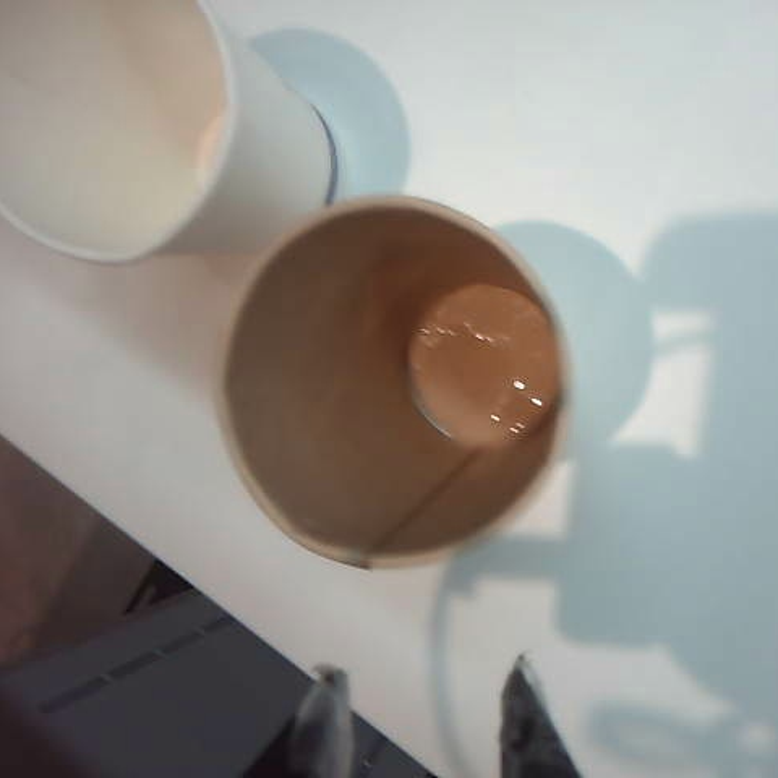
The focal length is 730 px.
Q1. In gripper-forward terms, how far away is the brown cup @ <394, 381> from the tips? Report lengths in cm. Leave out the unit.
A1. 13.5

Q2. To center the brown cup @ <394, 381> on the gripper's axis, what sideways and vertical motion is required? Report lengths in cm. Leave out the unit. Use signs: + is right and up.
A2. [-2.7, -3.7]

